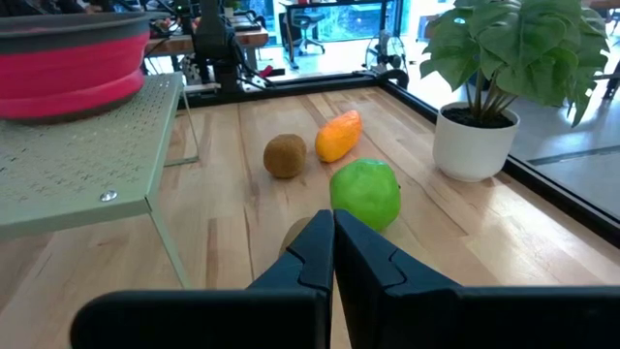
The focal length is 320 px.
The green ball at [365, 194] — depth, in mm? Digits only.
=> 308
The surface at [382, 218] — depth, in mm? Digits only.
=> 315
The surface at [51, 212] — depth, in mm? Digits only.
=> 178
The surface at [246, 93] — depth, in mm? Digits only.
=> 729
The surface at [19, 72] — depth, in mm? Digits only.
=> 246
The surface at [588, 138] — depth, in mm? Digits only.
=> 2285
